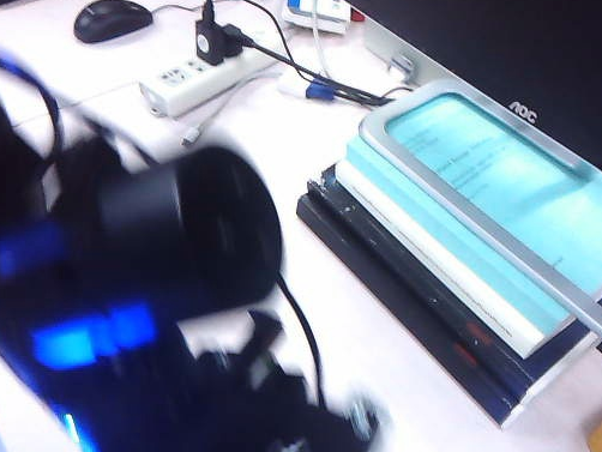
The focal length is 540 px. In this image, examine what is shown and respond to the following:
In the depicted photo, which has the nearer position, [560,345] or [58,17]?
[560,345]

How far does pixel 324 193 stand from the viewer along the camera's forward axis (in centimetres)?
54.9

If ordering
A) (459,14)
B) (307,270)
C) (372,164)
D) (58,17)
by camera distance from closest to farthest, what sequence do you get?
(459,14) → (372,164) → (307,270) → (58,17)

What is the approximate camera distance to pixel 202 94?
69.4 centimetres

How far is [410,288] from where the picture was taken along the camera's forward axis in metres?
0.49

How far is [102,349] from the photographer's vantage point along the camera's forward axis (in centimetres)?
19.7

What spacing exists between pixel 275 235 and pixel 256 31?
2.244 ft

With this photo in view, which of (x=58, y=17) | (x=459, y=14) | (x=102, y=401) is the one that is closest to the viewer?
(x=102, y=401)

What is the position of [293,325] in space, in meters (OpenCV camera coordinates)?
(-0.007, 0.092, 0.505)

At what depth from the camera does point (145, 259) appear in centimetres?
16.3

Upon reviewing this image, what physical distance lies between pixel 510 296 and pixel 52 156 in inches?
13.87

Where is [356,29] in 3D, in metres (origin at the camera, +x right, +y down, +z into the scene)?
(0.086, -0.300, 0.839)

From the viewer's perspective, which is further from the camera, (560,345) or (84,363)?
(560,345)

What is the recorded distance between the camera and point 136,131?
67.7cm

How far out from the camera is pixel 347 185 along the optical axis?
21.42 inches

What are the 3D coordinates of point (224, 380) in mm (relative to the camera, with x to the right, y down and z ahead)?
(-33, 68, 242)

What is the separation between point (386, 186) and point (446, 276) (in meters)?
0.10

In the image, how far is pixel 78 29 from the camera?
780 mm

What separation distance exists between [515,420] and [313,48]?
1.879ft

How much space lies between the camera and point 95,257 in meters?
0.17

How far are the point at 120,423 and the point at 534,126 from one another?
14.10 inches

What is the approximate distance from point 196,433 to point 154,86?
21.02 inches

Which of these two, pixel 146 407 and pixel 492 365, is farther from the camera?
pixel 492 365
